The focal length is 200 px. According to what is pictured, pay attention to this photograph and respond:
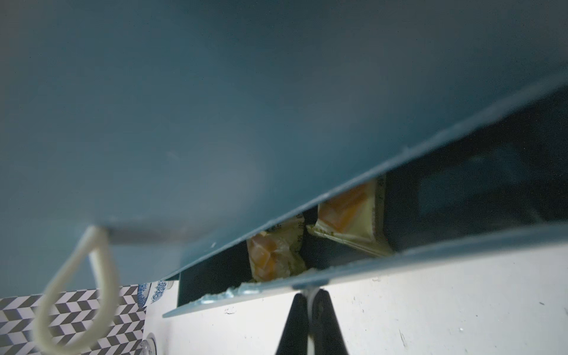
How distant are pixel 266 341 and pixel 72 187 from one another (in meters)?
0.278

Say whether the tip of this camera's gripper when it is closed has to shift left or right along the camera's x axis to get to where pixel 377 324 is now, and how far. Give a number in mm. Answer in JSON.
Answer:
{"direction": "right", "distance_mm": 68}

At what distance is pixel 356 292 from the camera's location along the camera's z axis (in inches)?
7.50

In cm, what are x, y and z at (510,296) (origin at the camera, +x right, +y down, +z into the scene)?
(13.9, 6.7, 12.7)

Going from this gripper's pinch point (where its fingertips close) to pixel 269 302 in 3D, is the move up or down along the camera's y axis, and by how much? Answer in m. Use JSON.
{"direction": "down", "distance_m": 0.094}

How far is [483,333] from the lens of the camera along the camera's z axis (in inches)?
5.17

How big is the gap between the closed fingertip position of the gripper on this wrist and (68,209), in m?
0.088

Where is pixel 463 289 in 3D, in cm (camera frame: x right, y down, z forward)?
(12.1, 7.0, 14.2)

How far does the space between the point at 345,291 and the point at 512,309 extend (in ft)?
0.382

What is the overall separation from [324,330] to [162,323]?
0.588m

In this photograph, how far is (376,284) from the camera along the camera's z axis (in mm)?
180

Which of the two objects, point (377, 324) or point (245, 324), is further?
point (245, 324)

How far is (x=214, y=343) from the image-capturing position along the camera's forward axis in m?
0.322

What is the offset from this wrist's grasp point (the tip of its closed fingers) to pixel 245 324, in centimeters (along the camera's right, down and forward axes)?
(-7.4, 13.5, 18.8)

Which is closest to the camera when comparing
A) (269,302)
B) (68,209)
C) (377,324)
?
(68,209)

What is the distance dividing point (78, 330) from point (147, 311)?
0.155 meters

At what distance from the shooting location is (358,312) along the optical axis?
186 mm

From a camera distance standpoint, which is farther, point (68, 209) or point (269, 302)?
point (269, 302)

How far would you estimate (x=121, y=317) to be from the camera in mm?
588

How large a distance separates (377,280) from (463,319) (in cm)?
6.0

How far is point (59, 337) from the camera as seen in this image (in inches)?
19.68

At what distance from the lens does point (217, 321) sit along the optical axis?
32.8 cm

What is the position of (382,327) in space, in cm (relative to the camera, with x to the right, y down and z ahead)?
(7.6, 11.5, 17.1)

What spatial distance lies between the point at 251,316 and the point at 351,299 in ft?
0.519

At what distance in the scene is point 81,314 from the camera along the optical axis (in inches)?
21.14

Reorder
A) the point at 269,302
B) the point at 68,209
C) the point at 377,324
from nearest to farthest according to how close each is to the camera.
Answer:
the point at 68,209 < the point at 377,324 < the point at 269,302
